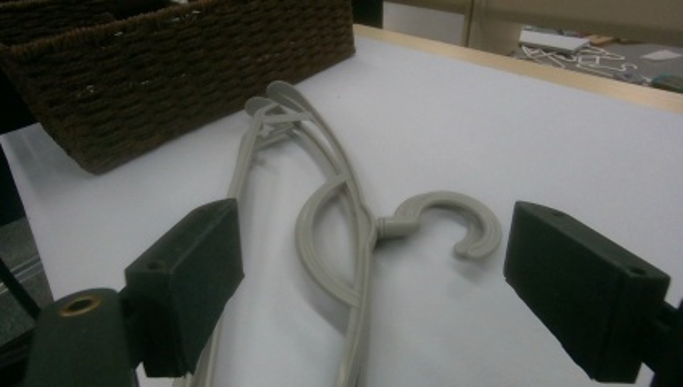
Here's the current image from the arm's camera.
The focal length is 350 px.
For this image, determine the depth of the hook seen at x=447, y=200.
27.0 centimetres

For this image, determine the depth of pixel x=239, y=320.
21.5 centimetres

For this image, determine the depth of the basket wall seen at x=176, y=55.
34.5 centimetres

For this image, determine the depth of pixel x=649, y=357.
6.5 centimetres

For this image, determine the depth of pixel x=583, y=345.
7.3 centimetres

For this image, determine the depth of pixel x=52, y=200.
31.9 centimetres

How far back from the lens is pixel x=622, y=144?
31.3 centimetres

